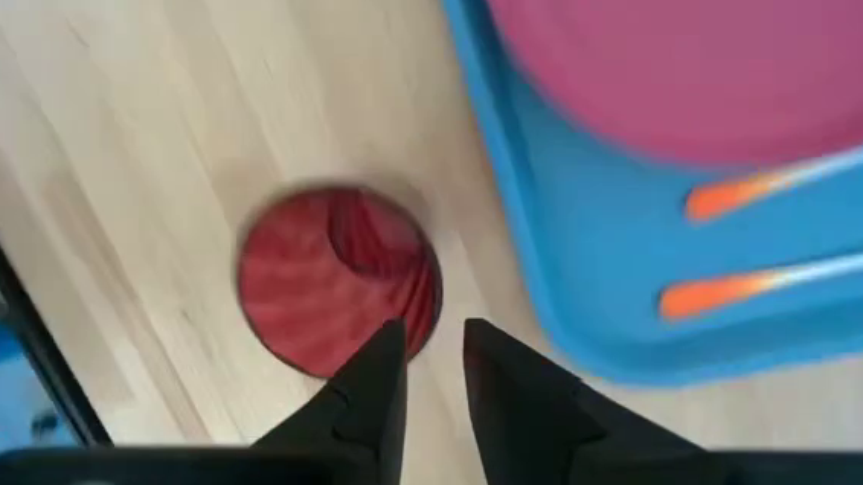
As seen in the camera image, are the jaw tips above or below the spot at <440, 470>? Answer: above
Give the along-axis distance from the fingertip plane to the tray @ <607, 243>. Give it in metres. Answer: 0.17 meters
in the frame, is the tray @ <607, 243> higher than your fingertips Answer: yes
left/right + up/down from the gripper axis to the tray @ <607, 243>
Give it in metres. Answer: right: 0.12 meters, down: 0.03 meters
